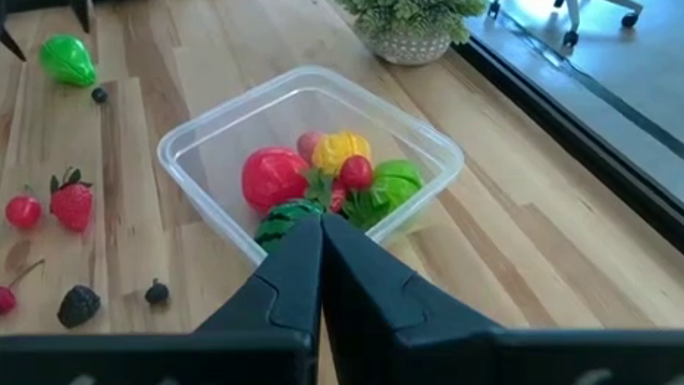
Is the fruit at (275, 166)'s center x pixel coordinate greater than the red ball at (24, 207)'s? yes
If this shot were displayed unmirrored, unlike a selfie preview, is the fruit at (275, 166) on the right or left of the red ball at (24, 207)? right
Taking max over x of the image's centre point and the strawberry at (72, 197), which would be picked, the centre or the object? the centre
